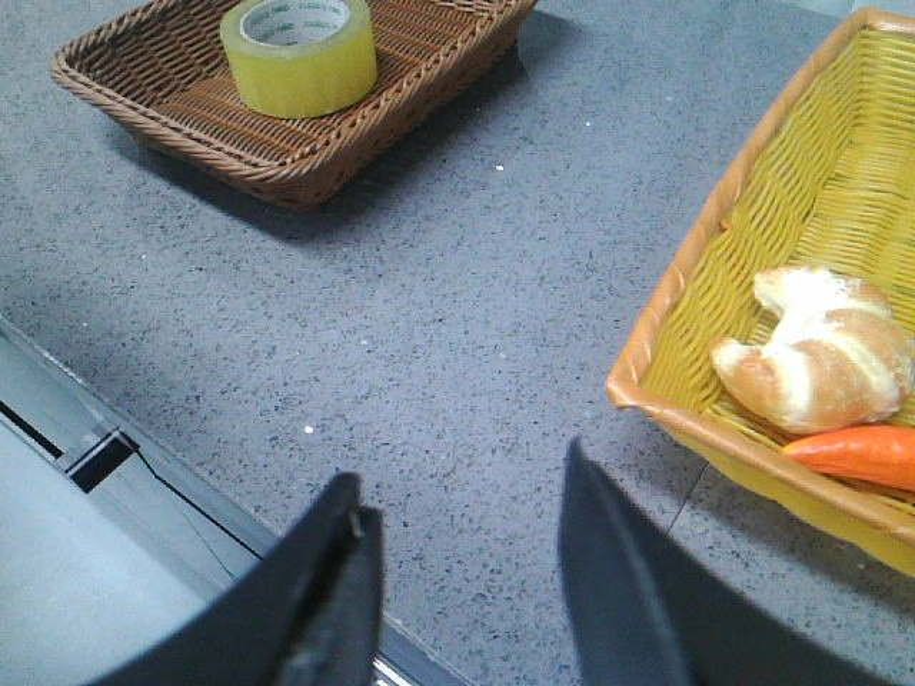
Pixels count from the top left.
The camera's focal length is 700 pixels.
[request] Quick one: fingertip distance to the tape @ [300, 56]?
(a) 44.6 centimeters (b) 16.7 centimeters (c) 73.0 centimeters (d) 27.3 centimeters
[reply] (a) 44.6 centimeters
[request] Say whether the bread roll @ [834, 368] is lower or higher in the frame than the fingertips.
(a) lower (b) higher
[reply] (b) higher
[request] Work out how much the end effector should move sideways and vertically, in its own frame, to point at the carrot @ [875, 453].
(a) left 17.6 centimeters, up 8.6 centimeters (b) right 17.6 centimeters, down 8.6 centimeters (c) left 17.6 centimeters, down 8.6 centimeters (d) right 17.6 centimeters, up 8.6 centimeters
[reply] (b) right 17.6 centimeters, down 8.6 centimeters
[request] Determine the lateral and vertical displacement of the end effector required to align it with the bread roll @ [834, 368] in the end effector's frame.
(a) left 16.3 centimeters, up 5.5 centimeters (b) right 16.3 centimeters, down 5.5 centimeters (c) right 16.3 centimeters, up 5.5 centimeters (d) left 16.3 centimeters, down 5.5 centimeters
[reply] (b) right 16.3 centimeters, down 5.5 centimeters
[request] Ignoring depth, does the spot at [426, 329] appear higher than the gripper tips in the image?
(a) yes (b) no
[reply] (a) yes
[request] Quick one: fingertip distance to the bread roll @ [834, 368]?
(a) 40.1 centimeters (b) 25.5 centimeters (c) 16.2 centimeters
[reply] (b) 25.5 centimeters
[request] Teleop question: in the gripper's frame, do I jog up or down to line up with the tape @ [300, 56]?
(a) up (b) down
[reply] (a) up
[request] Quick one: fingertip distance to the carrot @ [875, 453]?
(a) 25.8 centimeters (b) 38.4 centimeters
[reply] (a) 25.8 centimeters
